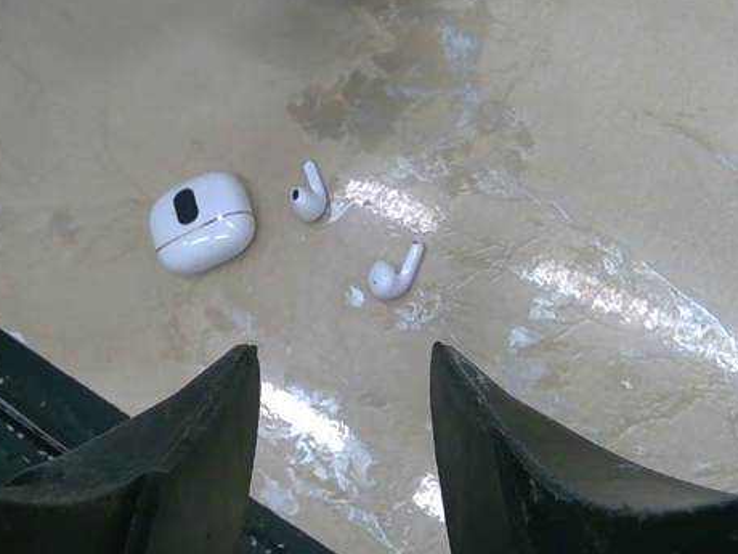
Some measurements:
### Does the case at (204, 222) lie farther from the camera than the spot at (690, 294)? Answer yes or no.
Yes

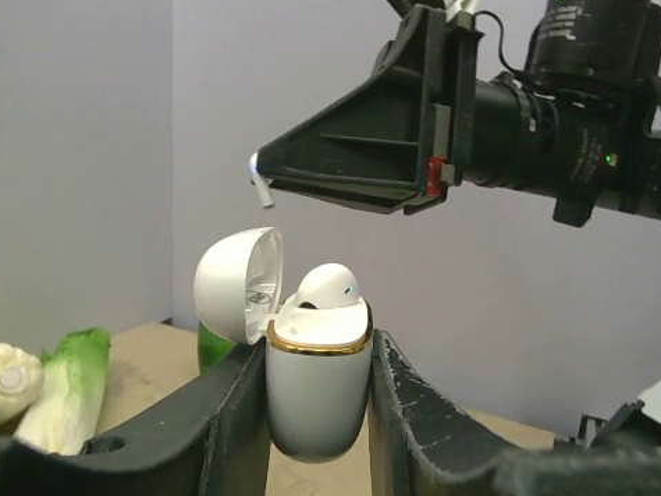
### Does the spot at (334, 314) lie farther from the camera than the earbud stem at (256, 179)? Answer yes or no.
No

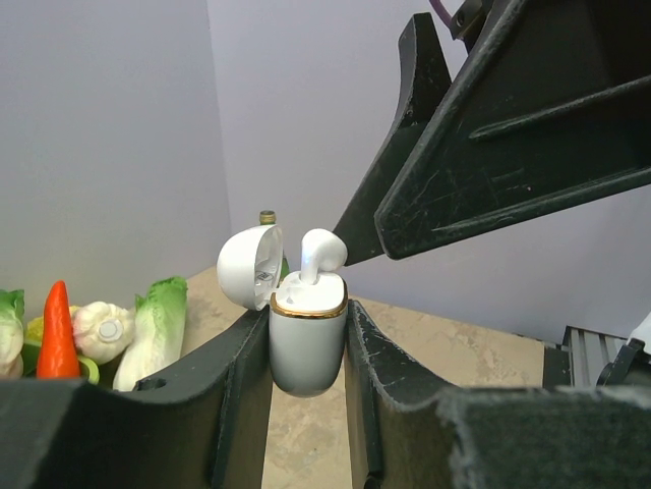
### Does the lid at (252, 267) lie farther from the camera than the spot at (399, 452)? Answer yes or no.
Yes

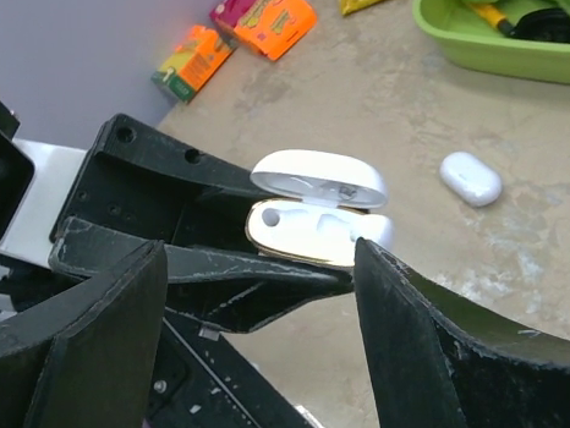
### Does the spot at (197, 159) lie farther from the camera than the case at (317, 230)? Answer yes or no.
Yes

